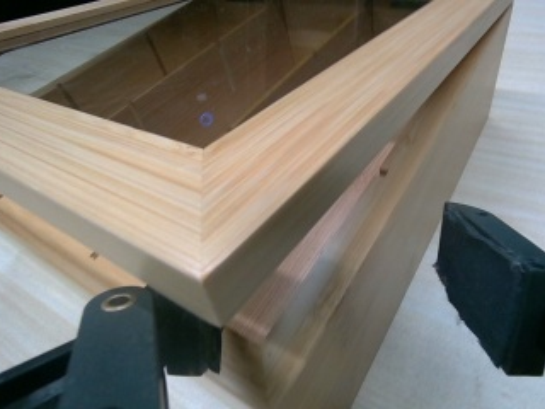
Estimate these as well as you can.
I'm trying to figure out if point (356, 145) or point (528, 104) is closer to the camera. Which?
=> point (356, 145)
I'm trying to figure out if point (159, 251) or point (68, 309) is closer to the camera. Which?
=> point (159, 251)
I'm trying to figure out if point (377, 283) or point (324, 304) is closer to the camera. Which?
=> point (324, 304)
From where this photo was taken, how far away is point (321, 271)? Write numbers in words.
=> three inches
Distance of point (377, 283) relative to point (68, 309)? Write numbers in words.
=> seven inches
